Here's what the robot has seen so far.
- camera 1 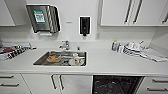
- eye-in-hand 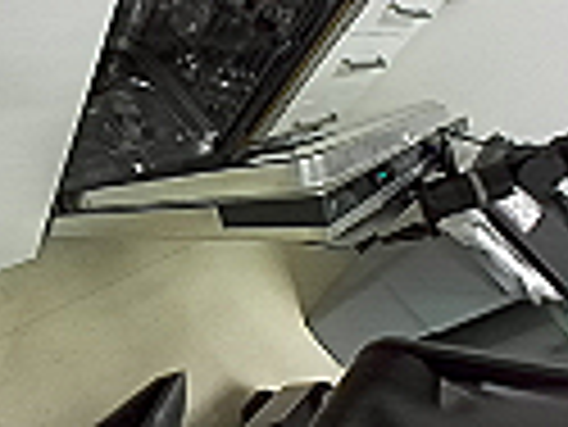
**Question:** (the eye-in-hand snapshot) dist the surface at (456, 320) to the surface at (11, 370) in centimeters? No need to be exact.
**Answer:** 98 centimetres

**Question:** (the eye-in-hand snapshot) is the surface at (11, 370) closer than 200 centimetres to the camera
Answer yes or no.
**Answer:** yes

